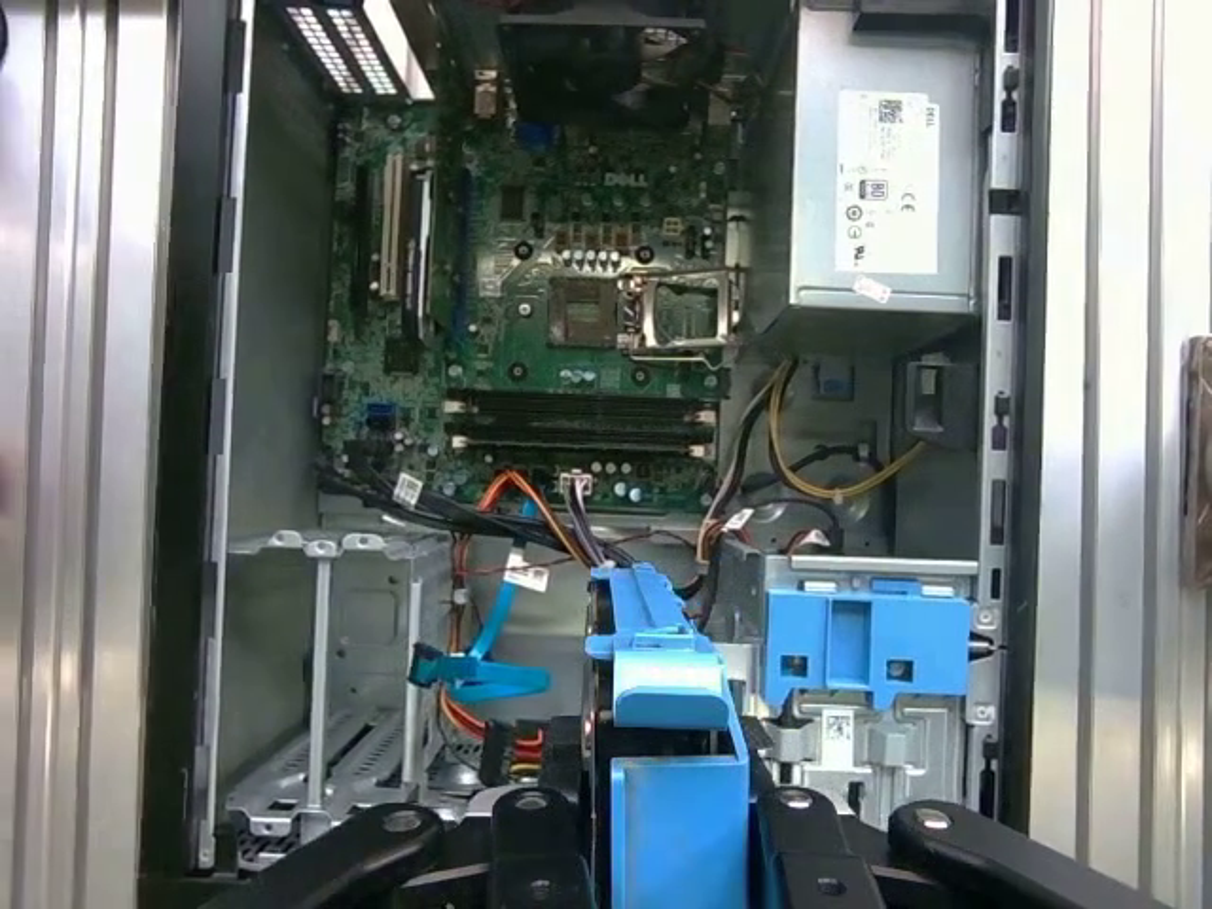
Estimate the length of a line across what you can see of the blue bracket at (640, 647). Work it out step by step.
Physical size ≈ 2.5 cm
Endpoints: (586, 647), (712, 647)
Size in the image = 712 − 586 = 126 px
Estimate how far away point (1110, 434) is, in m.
0.472
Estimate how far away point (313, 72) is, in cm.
42.5
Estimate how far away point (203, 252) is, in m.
0.305
